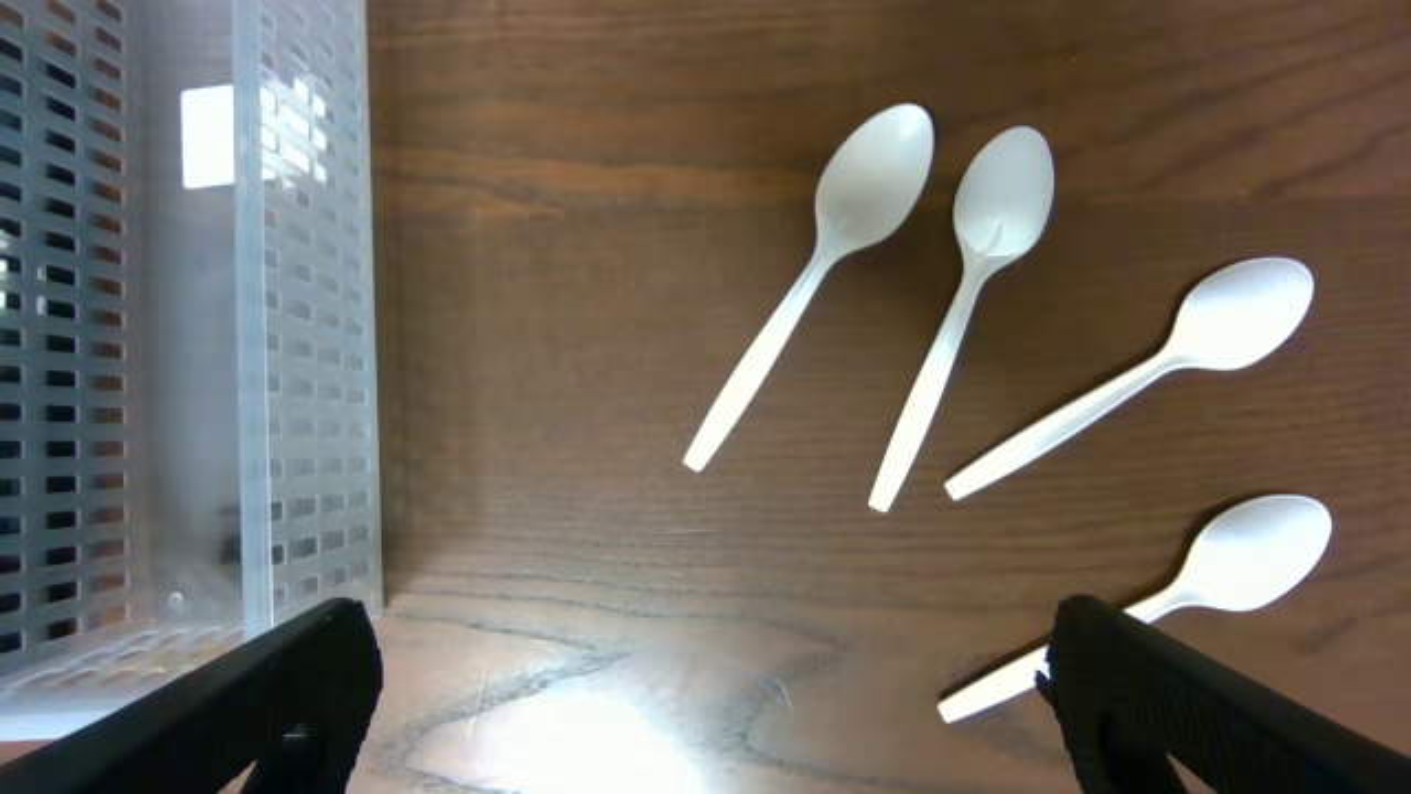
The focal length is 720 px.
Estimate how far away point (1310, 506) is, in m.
0.274
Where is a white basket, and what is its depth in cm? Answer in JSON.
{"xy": [188, 362], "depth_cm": 30.0}
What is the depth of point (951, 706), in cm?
27.8
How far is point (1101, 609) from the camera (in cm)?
8.6
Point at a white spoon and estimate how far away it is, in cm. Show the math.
Position in the image: (1242, 312)
Opposite edges: (970, 493), (1306, 269)
Apparent size = √((1306 − 970)² + (493 − 269)²) = 404 px
Physical size ≈ 15.9 cm
Depth = focal length × physical size / apparent size = 720 × 15.9 / 404 = 28.3 cm
